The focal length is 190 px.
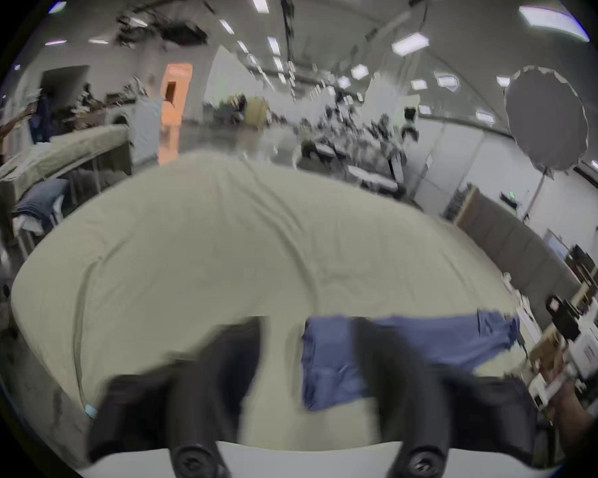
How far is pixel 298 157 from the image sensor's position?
154.78 inches

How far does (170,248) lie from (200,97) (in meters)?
7.414

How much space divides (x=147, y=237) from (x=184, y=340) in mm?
257

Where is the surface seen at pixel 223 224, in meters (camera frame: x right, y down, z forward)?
(-0.185, -0.035, 0.446)

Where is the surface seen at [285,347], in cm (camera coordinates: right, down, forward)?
(-2.1, 15.6, 24.7)

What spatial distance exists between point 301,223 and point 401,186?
268.6 cm

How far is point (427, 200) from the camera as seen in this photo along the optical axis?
291.1 cm

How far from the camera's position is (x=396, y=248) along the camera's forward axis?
58.2 centimetres

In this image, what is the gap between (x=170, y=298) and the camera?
25.1 centimetres

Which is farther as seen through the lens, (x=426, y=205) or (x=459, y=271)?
(x=426, y=205)

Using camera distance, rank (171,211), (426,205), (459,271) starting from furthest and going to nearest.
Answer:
(426,205) > (459,271) > (171,211)

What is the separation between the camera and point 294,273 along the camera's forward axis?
37.5cm

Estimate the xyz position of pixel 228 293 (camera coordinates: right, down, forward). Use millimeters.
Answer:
(-117, 90, 297)

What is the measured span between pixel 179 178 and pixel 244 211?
0.339 metres

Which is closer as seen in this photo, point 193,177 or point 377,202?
point 193,177

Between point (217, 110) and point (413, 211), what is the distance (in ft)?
23.122

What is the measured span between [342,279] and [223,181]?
1.817ft

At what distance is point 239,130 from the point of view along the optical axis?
17.980 feet

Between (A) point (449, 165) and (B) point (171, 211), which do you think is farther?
(A) point (449, 165)

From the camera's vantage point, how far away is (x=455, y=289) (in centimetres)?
47.1

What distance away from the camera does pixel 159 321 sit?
0.214 metres

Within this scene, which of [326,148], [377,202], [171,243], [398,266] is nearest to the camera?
[171,243]

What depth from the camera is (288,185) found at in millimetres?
796
